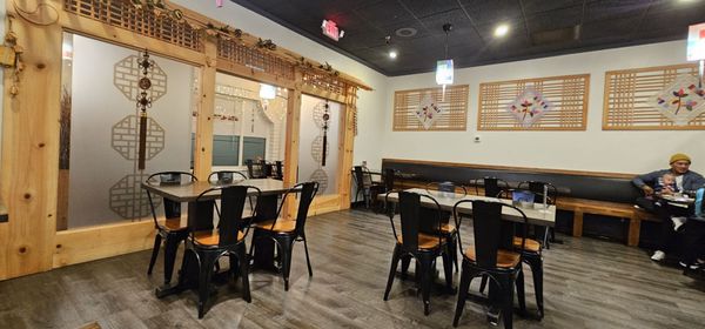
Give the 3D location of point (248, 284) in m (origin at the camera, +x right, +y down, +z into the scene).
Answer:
(-0.79, 0.92, 2.37)

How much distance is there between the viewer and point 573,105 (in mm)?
5273

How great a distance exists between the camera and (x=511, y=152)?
582cm

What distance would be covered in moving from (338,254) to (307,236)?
76 cm

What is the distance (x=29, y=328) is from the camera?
6.24ft

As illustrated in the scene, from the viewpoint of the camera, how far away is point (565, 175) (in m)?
5.27

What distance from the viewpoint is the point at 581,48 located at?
5156 millimetres

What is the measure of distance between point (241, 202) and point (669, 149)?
600cm

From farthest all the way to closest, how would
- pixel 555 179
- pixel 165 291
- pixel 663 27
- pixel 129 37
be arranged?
pixel 555 179 → pixel 663 27 → pixel 129 37 → pixel 165 291

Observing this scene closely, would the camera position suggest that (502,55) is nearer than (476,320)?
No

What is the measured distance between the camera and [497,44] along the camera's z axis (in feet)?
16.8

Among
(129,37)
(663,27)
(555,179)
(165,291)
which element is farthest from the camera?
(555,179)

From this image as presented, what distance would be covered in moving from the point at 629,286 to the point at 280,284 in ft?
10.9

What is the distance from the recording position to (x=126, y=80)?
3113 mm

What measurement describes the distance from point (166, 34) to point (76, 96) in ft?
3.45

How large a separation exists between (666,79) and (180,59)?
6698 mm

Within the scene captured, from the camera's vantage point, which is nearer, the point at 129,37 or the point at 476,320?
the point at 476,320

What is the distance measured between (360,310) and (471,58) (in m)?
5.30

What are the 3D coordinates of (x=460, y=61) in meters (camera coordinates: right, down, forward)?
(2.15, -2.05, 6.19)

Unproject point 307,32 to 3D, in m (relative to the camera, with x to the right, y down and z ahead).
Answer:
(-0.73, -2.13, 4.98)

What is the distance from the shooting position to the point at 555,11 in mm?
3900

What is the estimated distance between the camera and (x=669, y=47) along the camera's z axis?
459 cm

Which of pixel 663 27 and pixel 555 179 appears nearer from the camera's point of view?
pixel 663 27
